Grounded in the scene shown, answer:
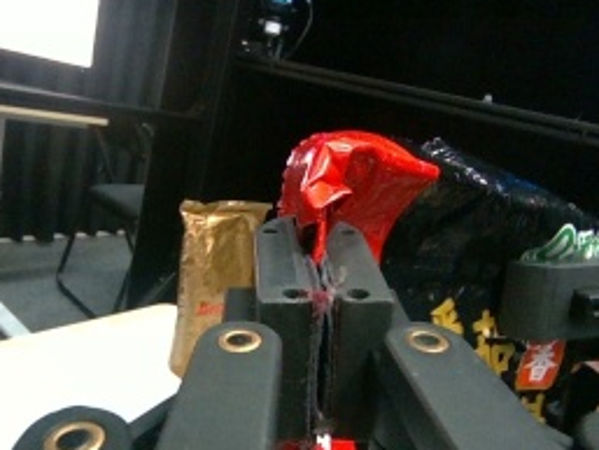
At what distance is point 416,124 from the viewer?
123.5cm

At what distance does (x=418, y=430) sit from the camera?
6.3 cm

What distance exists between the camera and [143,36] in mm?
2425

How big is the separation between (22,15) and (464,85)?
4.247 feet

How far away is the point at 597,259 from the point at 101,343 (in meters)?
0.47

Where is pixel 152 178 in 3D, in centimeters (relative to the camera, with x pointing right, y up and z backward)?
(-43.2, 13.6, -145.9)

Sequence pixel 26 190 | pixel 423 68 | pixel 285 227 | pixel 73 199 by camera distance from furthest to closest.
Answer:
pixel 73 199 > pixel 26 190 > pixel 423 68 > pixel 285 227

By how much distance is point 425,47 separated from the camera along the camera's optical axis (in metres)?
1.46

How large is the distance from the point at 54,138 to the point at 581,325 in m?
2.39

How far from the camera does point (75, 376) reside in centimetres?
44.2

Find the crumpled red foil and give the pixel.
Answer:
(353, 176)

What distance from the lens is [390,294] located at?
8.0 centimetres

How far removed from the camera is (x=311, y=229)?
0.11 m

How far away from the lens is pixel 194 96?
4.798ft

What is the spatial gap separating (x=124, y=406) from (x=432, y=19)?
4.462 feet

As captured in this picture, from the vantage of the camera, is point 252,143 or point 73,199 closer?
point 252,143

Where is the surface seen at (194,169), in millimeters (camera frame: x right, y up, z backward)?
(-302, 159, -1433)

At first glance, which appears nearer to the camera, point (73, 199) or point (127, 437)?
point (127, 437)
